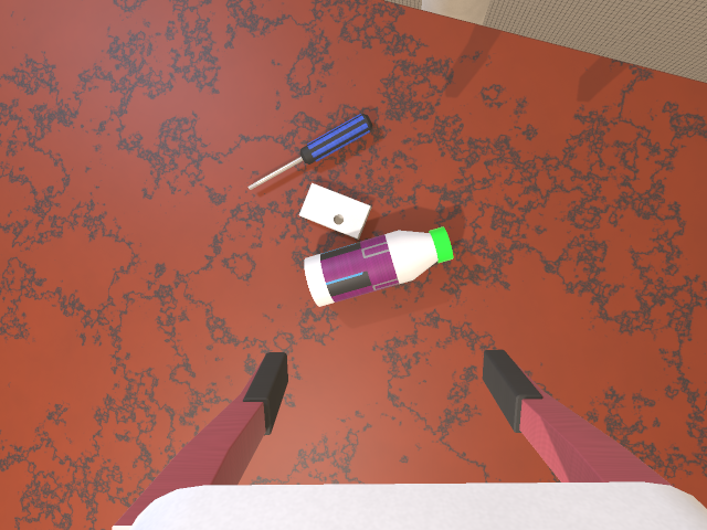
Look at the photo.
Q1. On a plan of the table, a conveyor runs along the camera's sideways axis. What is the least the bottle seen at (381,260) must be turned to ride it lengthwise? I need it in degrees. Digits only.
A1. 16

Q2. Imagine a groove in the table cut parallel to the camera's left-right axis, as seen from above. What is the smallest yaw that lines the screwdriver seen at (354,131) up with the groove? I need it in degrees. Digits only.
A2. 28

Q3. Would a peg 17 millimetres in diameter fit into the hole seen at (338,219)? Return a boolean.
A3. False

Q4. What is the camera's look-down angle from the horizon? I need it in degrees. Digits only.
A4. 83

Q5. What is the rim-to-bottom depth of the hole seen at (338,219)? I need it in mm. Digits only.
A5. 9

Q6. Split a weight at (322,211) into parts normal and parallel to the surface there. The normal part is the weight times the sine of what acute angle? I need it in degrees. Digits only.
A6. 90

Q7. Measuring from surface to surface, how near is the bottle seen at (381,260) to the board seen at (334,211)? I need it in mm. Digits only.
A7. 7

